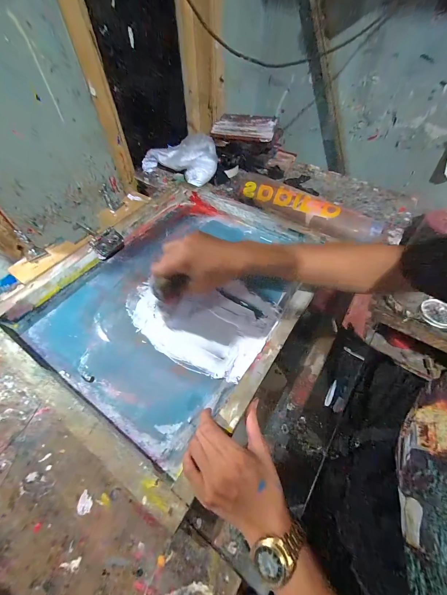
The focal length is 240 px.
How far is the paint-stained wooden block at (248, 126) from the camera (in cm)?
71.2
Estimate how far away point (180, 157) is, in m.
0.687
